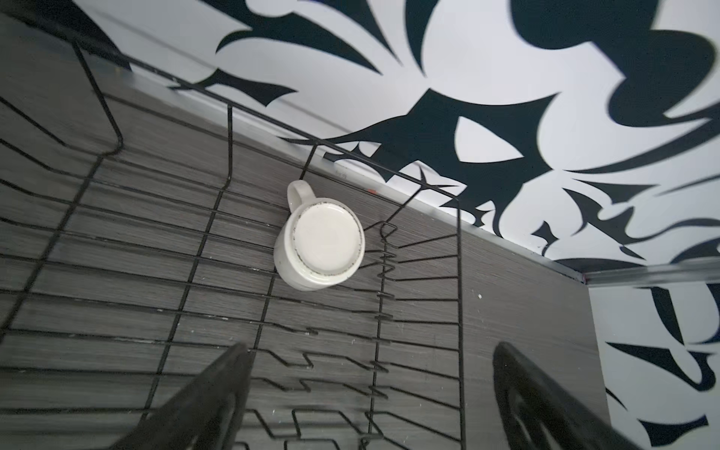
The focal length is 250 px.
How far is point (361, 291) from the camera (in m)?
0.363
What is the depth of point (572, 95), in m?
0.276
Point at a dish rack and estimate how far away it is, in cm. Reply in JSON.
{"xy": [361, 386], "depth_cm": 32.4}
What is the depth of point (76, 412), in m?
0.203
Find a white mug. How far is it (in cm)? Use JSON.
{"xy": [321, 239], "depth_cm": 23.6}
